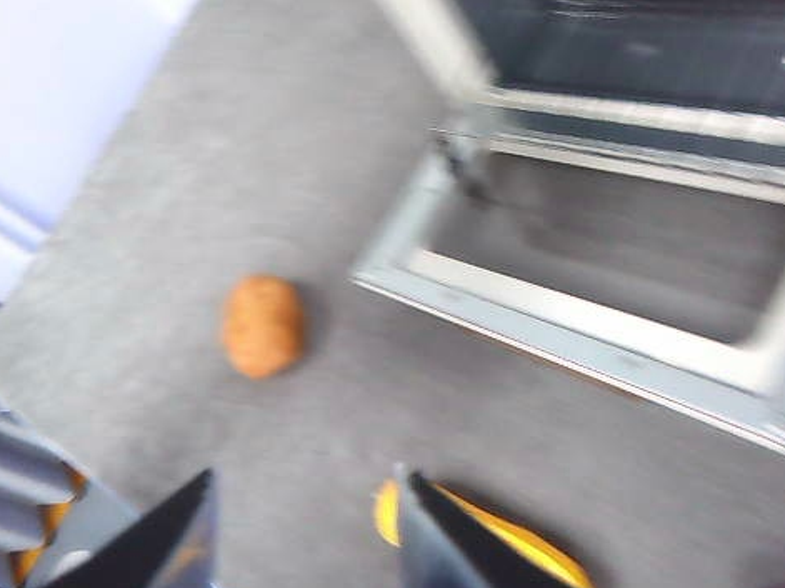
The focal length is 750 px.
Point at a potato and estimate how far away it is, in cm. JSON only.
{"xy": [264, 325], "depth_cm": 56.6}
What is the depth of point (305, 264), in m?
0.64
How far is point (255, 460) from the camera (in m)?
0.58
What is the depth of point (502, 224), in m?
0.54
